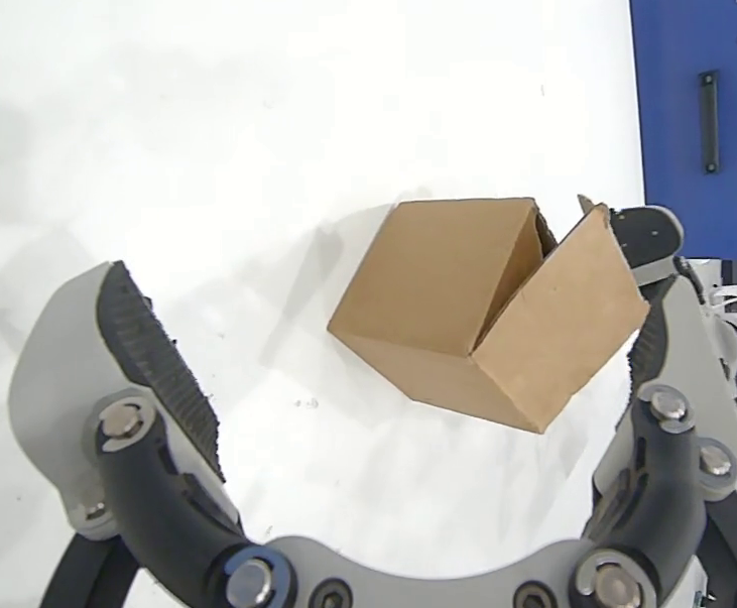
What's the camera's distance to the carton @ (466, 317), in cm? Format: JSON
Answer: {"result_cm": 17.8}
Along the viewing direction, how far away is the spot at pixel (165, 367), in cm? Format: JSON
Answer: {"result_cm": 9.4}
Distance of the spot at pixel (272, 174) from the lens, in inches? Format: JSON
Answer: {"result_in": 7.9}
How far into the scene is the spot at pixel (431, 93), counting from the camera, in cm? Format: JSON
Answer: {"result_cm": 27.0}
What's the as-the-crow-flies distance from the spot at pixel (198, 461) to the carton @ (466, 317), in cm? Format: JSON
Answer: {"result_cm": 11.6}
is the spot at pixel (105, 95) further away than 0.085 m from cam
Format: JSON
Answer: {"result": true}
